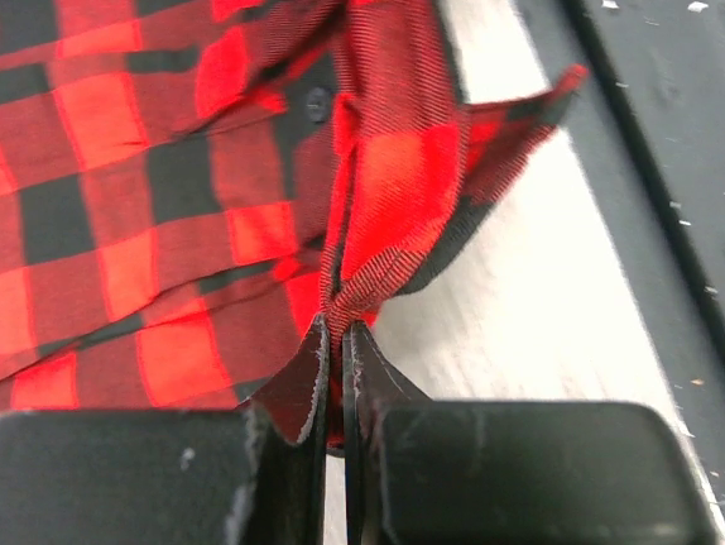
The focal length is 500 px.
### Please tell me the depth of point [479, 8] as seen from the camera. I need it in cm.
21.3

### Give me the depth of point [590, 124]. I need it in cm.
20.9

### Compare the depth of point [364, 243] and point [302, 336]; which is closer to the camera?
point [364, 243]

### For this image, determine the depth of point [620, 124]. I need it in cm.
20.7

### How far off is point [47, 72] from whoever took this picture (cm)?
23.2

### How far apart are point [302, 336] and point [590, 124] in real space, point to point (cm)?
15.3

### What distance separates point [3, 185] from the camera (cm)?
23.8

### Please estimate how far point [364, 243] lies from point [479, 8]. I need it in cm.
13.2

